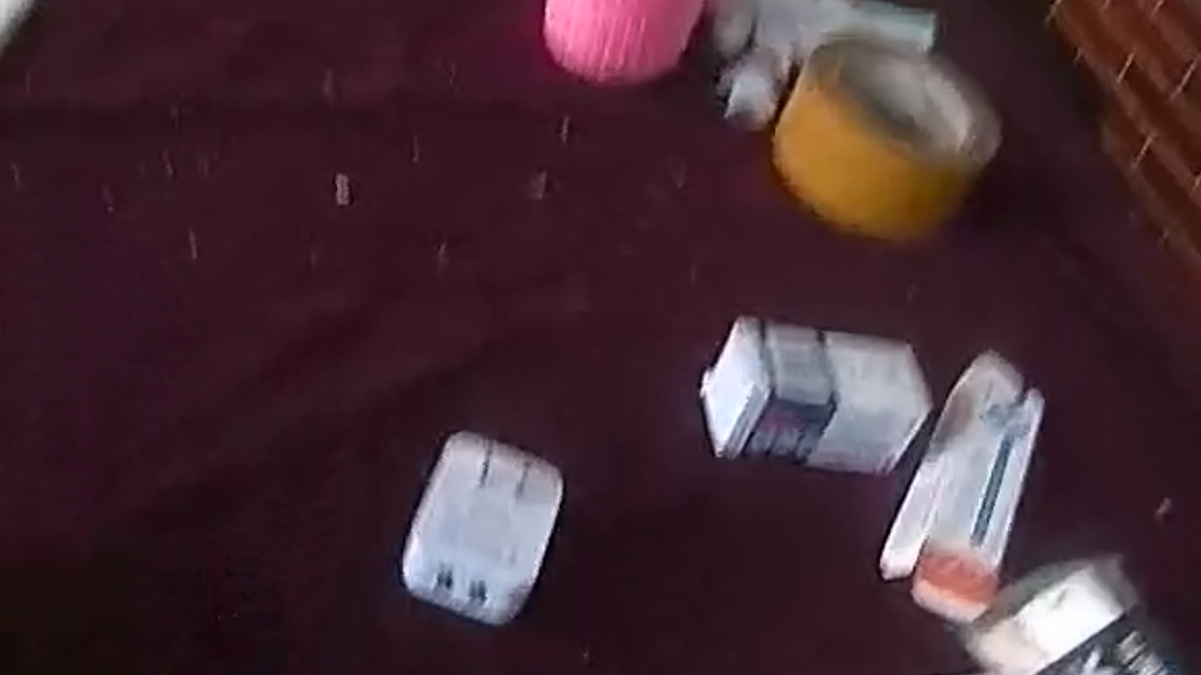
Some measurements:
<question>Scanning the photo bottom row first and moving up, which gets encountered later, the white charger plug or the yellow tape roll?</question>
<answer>The yellow tape roll.</answer>
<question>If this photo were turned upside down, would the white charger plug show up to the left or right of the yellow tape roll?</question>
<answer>Right.</answer>
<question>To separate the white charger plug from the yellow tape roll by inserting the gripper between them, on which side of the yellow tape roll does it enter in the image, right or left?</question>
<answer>Left.</answer>
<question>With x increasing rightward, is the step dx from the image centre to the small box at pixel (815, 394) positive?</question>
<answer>Yes.</answer>
